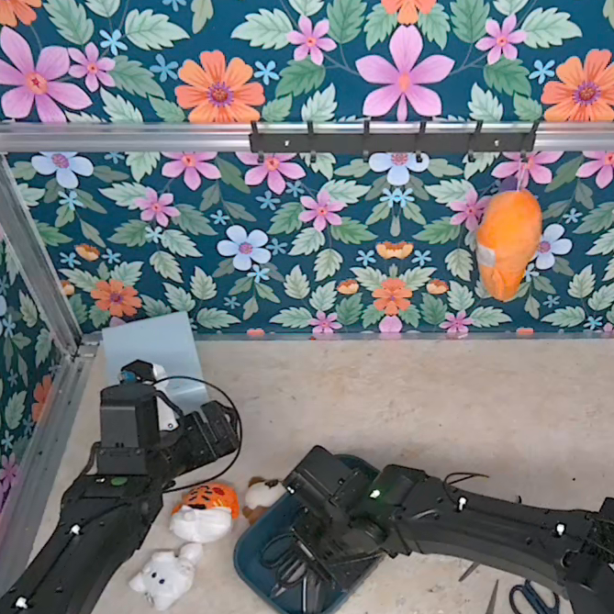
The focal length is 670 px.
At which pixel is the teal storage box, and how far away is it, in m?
(262, 530), 0.919 m
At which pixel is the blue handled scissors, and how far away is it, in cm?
(539, 601), 90.8 cm
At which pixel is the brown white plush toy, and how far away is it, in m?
(262, 495), 0.989 m
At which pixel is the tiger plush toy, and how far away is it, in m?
(207, 512), 0.940 m
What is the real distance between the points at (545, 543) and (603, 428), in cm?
62.0
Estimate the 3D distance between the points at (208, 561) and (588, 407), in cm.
66.3
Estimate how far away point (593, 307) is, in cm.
122.3
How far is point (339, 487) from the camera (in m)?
0.71
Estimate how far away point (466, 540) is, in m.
0.60
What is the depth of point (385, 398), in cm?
114.0
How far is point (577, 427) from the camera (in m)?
1.12
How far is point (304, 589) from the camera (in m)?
0.91
